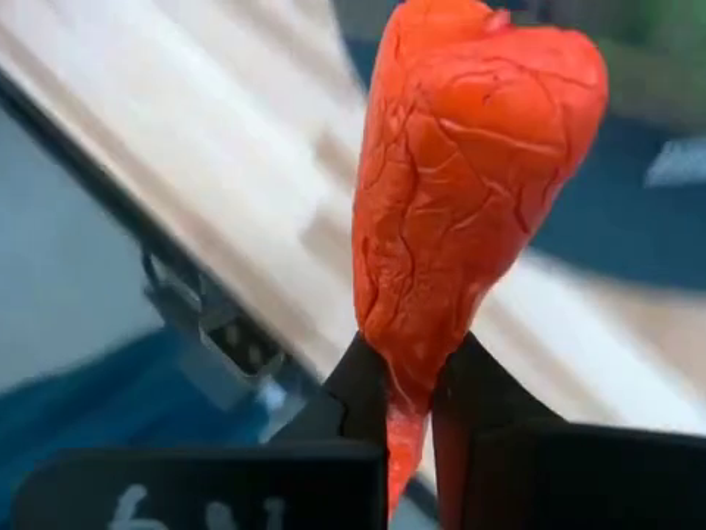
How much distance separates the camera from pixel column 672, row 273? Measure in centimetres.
It's roughly 23.3 centimetres from the lens.
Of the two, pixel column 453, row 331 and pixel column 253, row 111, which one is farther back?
Pixel column 253, row 111 is farther.
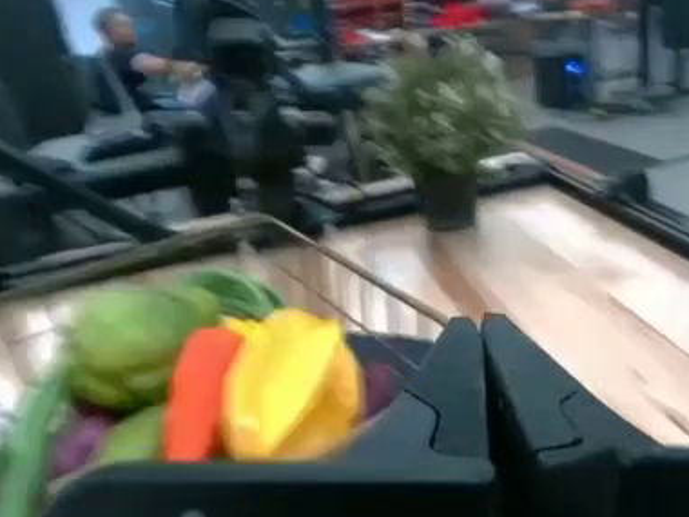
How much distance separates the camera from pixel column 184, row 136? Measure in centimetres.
It's roughly 60.2 centimetres from the lens.
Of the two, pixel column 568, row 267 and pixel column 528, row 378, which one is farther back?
Pixel column 568, row 267 is farther.
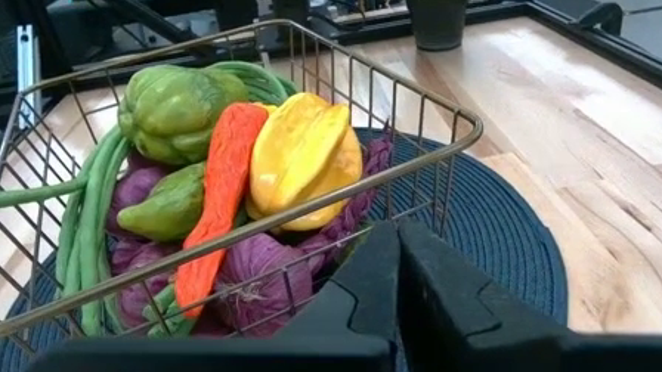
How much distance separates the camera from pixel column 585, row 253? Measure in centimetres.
It's roughly 31.3 centimetres from the lens.
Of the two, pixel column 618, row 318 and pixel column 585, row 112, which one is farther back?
Pixel column 585, row 112 is farther.
